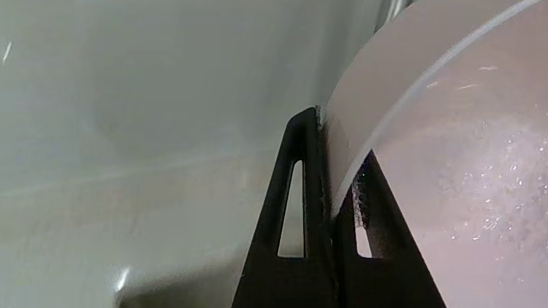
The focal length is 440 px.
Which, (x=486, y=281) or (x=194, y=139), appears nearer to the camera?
(x=486, y=281)

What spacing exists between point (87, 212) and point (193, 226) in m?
0.11

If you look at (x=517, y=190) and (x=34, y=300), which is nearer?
(x=517, y=190)

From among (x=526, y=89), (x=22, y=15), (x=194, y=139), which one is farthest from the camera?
(x=194, y=139)

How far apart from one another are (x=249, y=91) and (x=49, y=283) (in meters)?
0.27

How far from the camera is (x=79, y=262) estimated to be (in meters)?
0.43

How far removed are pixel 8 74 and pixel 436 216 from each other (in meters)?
0.39

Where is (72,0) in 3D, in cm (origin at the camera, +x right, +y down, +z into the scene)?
(-17.1, -13.1, 37.4)

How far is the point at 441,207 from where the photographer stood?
0.17 m

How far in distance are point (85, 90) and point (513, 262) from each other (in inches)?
15.43

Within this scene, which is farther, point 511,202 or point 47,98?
point 47,98

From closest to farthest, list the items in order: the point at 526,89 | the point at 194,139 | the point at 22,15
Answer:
the point at 526,89 → the point at 22,15 → the point at 194,139

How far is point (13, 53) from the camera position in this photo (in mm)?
388

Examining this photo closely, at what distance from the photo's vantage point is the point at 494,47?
14.8 cm

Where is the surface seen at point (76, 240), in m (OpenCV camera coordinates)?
(-0.201, 0.088, 0.453)

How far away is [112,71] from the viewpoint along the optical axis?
424 mm

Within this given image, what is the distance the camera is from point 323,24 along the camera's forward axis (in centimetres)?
46.0

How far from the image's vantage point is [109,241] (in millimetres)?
454

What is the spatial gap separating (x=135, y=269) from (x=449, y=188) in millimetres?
342

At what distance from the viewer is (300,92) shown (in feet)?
1.66

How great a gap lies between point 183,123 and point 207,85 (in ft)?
0.17

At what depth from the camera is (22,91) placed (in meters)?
0.41

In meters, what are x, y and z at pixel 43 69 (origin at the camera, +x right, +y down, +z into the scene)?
(-0.211, -0.078, 0.404)
